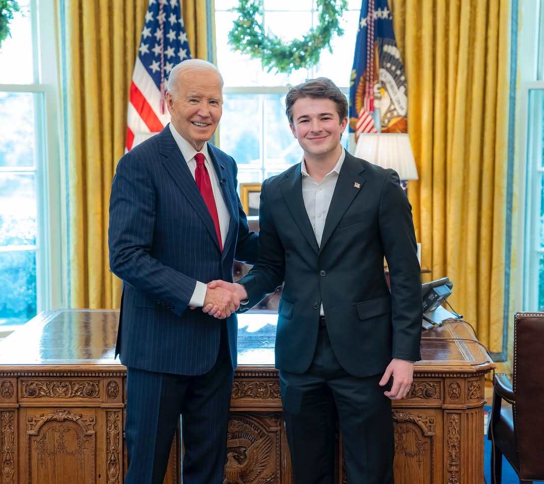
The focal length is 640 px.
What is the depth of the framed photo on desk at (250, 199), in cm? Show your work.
Edges: (250, 183), (250, 216)
Physical size: about 24.0 cm
Size in the image = 216 - 183 = 33 px
Depth = focal length * physical size / size in the image = 640 * 24.0 / 33 = 465.5 cm
